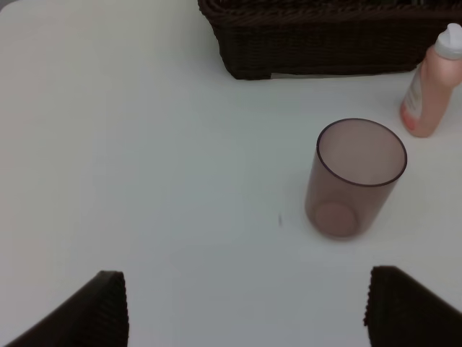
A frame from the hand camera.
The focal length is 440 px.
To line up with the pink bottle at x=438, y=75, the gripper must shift right.
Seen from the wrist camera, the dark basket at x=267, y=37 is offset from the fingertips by three centimetres to the right.
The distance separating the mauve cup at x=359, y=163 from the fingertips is twenty-eight centimetres.
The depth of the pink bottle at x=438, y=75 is forty-two centimetres.
